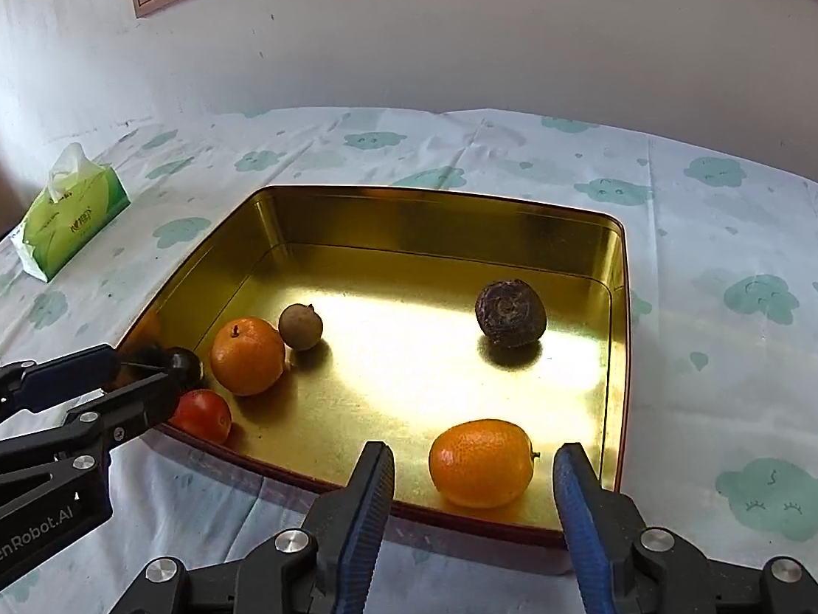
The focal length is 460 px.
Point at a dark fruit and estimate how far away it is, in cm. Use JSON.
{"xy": [510, 311], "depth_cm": 22.8}
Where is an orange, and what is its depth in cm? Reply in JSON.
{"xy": [481, 464], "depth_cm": 16.4}
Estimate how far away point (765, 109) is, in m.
0.438
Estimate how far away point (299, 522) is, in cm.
17.6
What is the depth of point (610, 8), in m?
0.425
